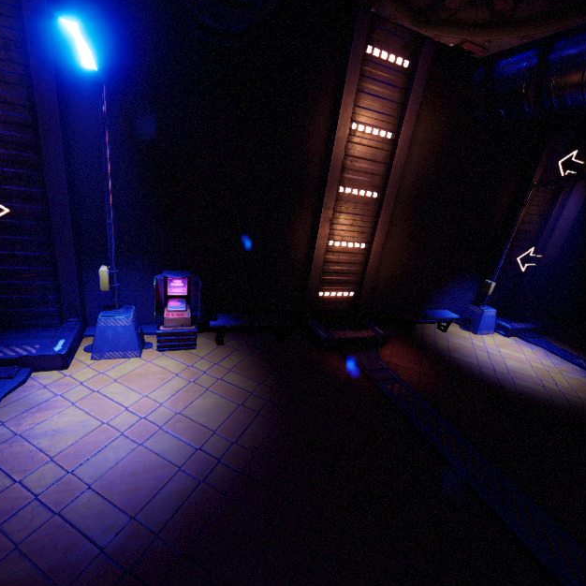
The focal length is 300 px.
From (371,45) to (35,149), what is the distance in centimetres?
835

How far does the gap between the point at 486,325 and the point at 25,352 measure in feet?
47.9

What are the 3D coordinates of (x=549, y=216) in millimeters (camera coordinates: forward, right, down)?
(12728, 10824, -3226)

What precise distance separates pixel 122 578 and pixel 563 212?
17.5 metres

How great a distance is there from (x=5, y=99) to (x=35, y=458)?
263 inches

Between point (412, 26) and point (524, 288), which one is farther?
point (524, 288)

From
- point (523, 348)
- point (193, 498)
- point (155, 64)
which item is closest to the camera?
point (193, 498)

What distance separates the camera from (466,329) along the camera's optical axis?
12290 mm

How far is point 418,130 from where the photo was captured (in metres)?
9.46

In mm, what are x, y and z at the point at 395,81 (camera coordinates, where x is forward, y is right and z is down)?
(8463, 2874, -5918)

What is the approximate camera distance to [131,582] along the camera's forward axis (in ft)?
11.3

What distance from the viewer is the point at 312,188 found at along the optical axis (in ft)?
29.3

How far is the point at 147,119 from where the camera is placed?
22.8 ft

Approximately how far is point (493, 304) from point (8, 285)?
17359 mm

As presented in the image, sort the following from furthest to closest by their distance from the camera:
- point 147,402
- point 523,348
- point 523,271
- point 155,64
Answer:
point 523,271, point 523,348, point 155,64, point 147,402

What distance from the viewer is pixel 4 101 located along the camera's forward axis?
19.3 ft

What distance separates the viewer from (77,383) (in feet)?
20.5

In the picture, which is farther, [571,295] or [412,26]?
[571,295]

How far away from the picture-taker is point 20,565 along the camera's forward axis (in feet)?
11.3

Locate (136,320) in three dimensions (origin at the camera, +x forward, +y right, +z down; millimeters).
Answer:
(7560, -3966, 698)

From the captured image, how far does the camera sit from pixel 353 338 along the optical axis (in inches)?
361

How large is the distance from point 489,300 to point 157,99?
1420 centimetres

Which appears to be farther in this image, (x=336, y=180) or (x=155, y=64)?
(x=336, y=180)
